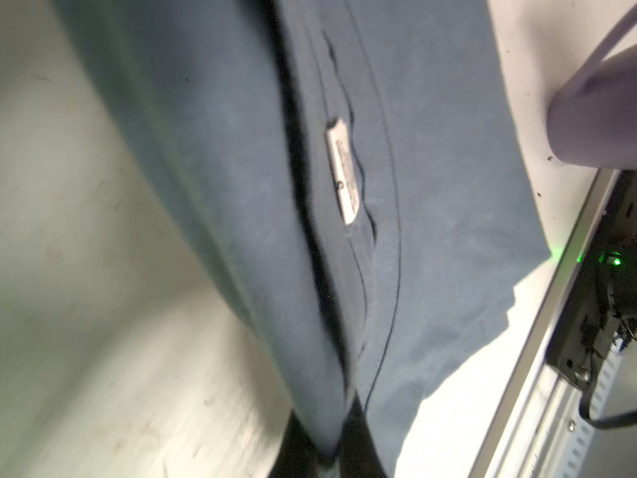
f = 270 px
**Question:** How far back from the lens is the lavender mug at (633,103), in cm?
**Answer:** 14.3

**Question:** Depth to point (462,142), please. In cm, please.
**Answer:** 13.0

**Question:** Point (161,316) is how far from the camera, in cm?
**Answer:** 11.8

**Question:** Is point (261,404) at a shallower depth than point (550,140)? Answer yes or no.
**Answer:** Yes

**Question:** What distance is point (471,182) from the camera at, in cm?
**Answer:** 13.6

**Question:** Point (462,142) and the lavender mug at (633,103): distance, in cm?
**Answer:** 11.1

**Question:** what depth is point (478,50) at
In cm, please.
**Answer:** 13.8

